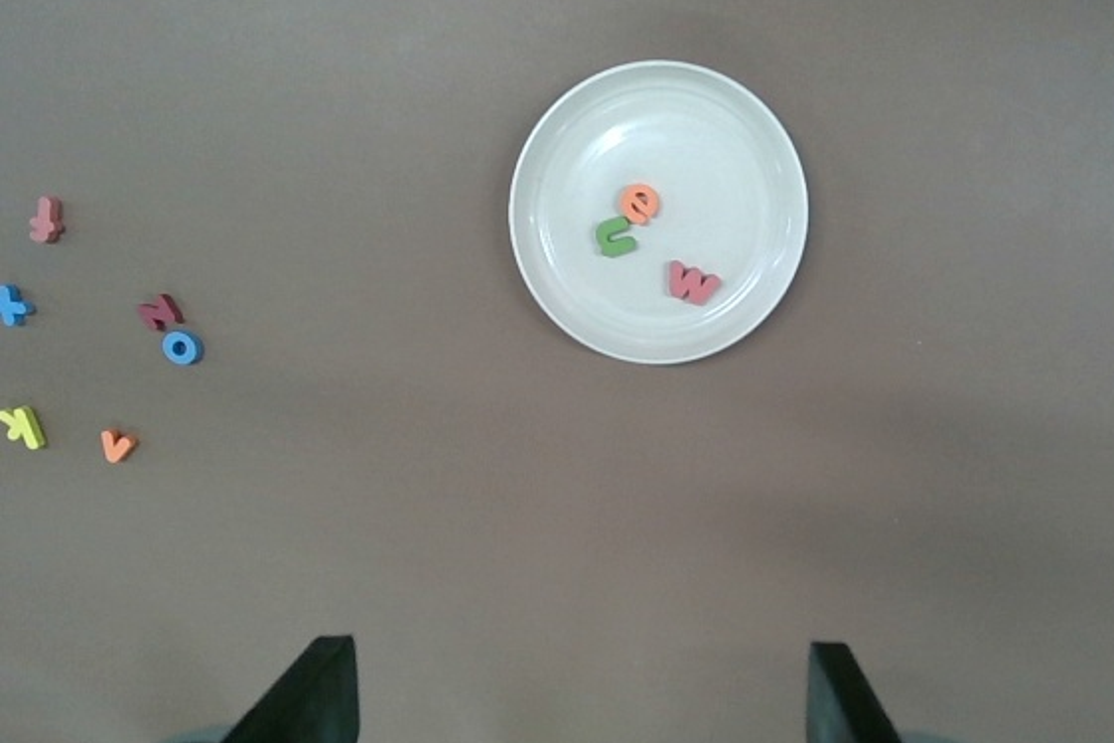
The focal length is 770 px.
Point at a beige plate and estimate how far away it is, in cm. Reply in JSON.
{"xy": [578, 159], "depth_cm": 52.0}
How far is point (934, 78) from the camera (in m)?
0.507
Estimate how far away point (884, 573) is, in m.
0.593
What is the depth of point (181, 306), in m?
0.568
